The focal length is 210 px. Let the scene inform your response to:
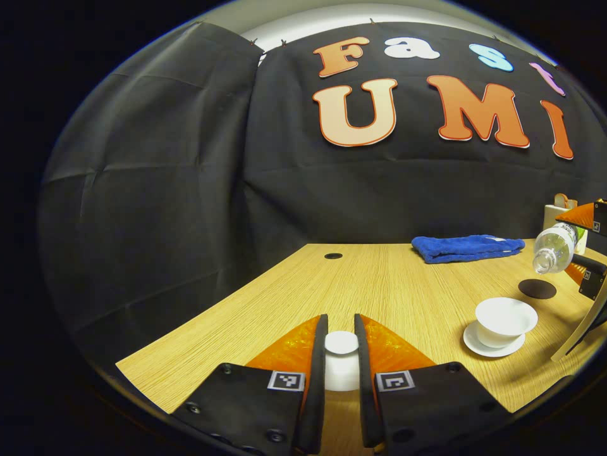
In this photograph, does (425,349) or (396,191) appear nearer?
(425,349)

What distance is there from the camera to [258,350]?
228mm

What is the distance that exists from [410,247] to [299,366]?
667 mm

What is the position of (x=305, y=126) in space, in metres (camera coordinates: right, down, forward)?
(-0.010, -0.450, 0.710)

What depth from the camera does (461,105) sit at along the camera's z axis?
41.3 centimetres

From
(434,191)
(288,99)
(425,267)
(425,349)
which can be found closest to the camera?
(425,349)

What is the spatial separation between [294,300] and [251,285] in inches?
5.16

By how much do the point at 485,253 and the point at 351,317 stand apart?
0.47 m

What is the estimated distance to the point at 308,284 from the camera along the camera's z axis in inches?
18.02

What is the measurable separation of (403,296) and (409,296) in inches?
0.52

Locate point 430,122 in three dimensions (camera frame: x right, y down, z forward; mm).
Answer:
(413, -419, 503)

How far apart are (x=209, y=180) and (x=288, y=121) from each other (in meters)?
0.41

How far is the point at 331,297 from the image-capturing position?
0.38 meters

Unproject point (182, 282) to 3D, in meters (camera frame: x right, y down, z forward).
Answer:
(-0.363, 0.173, 0.500)

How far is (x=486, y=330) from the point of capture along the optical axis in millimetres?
129

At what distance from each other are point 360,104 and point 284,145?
0.35m

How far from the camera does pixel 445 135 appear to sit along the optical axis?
1.606 feet

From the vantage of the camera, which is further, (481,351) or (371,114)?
(371,114)

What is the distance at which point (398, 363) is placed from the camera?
0.07 m

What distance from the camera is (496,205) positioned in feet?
1.50

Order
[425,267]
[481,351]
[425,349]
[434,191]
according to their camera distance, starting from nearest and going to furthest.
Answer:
[481,351], [425,349], [425,267], [434,191]

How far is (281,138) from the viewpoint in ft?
2.45

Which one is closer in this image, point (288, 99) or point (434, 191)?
point (434, 191)
